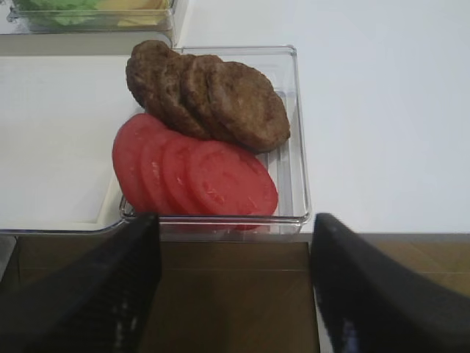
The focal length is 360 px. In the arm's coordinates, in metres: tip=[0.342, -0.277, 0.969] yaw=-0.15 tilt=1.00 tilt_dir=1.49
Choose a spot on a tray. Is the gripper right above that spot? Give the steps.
Tray: at (67, 101)
Spot straight below the gripper: (260, 333)
Gap right in the picture: about -0.197 m
Gap up in the picture: about 0.232 m
Picture right, in the arm's axes = (cos(yaw), sin(yaw)) = (cos(-0.15), sin(-0.15)) = (0.989, -0.149)
Picture up, in the arm's axes = (-sin(yaw), cos(yaw)) = (0.149, 0.989)
Move = gap right * picture right + gap up * picture up = -0.197 * (0.989, -0.149) + 0.232 * (0.149, 0.989) = (-0.160, 0.259) m
Target = tip + move = (0.342, -0.277) + (-0.160, 0.259) = (0.182, -0.018) m
Distance to move = sqrt((-0.160)^2 + 0.259^2) = 0.304 m
Lined up (within 0.02 m)? 0.304 >= 0.02, so no
